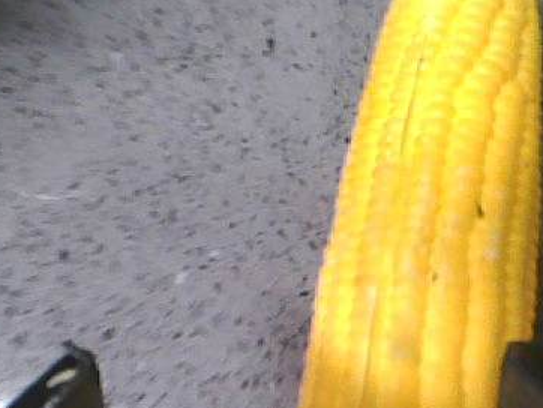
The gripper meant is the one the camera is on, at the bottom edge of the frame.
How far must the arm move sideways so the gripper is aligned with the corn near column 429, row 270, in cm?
right by 2.9

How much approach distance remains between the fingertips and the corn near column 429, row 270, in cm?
4.6

